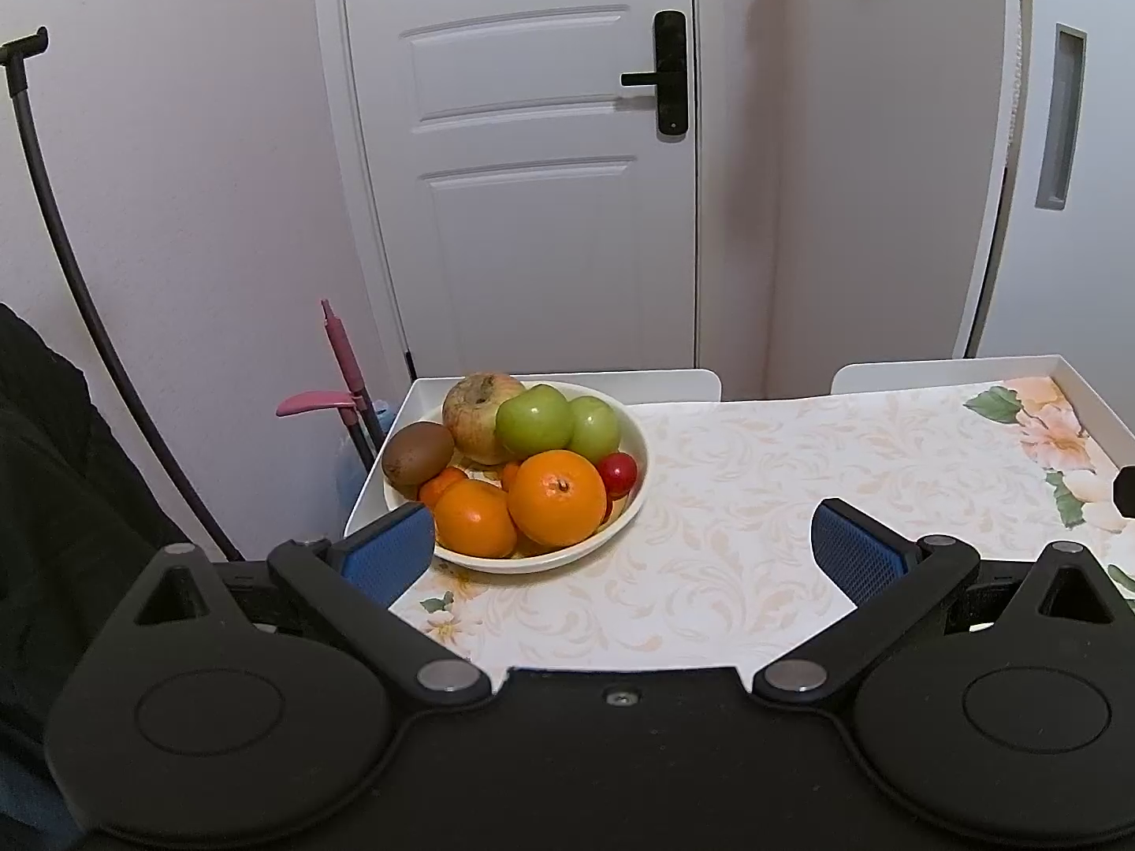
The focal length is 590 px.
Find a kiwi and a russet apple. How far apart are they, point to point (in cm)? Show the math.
Kiwi: at (418, 454), depth ≈ 39.8 cm
Russet apple: at (475, 403), depth ≈ 44.7 cm
Gap across the image ≈ 4.6 cm
Depth gap = 44.7 − 39.8 = 4.9 cm
Straight-line distance = √(gap across the image² + depth gap²) = √(4.6² + 4.9²) = 6.7 cm
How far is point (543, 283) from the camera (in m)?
1.425
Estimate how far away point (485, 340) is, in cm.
151.3
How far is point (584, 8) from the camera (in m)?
1.070
